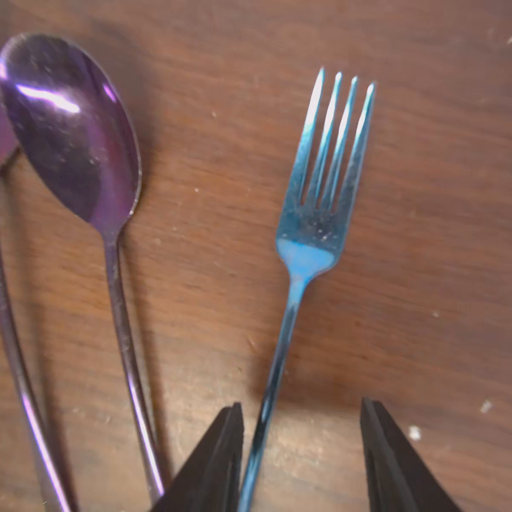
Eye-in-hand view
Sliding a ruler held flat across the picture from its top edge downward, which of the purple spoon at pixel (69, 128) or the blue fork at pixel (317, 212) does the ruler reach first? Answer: The purple spoon
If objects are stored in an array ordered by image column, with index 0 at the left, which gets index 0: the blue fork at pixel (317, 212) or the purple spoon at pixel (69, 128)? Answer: The purple spoon
